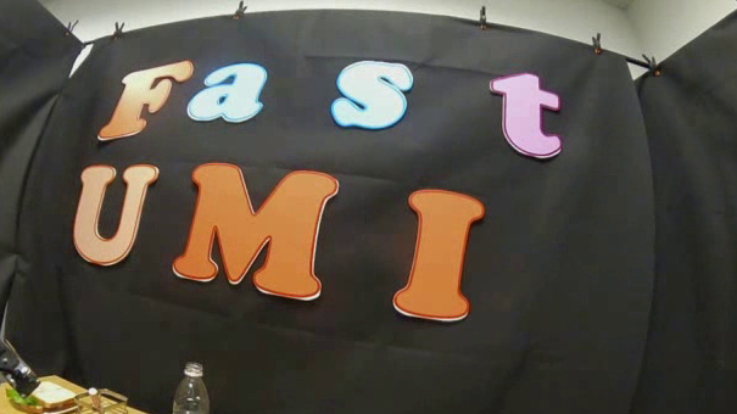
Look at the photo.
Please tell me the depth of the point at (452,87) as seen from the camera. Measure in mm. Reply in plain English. Measured from the camera, the point at (452,87) is 942mm away.
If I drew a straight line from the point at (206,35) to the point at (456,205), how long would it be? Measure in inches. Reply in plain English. The vector from the point at (206,35) to the point at (456,205) has a length of 38.8in.
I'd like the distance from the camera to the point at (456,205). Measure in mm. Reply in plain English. From where the picture was taken, the point at (456,205) is about 829mm away.
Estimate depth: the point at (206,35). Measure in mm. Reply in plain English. The point at (206,35) has a depth from the camera of 1088mm.
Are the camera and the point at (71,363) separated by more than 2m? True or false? False
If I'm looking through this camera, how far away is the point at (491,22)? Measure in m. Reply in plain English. Measured from the camera, the point at (491,22) is 1.057m away.
